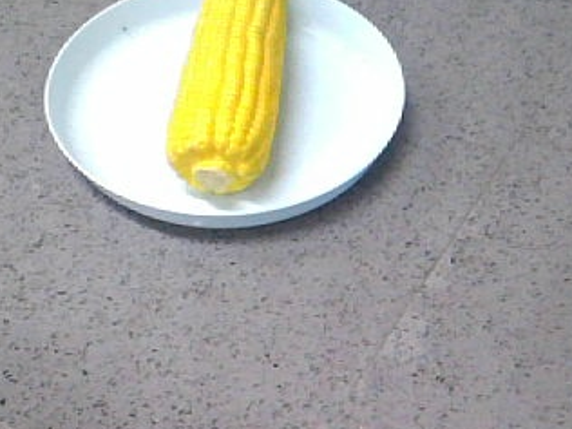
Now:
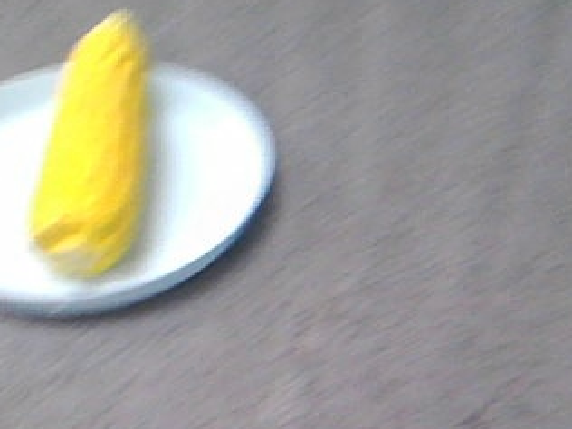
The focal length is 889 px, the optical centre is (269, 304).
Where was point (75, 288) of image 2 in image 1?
[212, 204]
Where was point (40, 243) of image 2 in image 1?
[177, 164]
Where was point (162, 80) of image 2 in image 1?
out of view
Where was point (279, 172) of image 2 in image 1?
[412, 105]
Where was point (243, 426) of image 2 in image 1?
[367, 360]
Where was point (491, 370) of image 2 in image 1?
out of view
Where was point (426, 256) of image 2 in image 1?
[558, 207]
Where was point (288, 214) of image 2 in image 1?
[421, 150]
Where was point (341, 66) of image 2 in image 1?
out of view
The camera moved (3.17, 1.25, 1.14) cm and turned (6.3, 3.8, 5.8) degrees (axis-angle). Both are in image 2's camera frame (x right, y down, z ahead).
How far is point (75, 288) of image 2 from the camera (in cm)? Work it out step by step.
Same point in image 1: (212, 204)
Lens distortion: small
Corrected for the turn = (212, 204) rotated by (-6.3, -3.8, -5.8) degrees = (148, 311)
Parallax in x = 148 − 75 = 73 px
Pixels from centre = 148 − 269 = -121 px
Depth = (focal length × move right − pixels from centre × move ahead) / parallax = (889 × 3.17 − (-121) × 1.14) / 73 = (2818.13 − (-137.94)) / 73 = 2956.07 / 73 = 40.5 cm
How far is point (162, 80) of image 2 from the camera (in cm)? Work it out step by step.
Same point in image 1: out of view, so can't triangulate
Estimated depth ≈ 51.7 cm
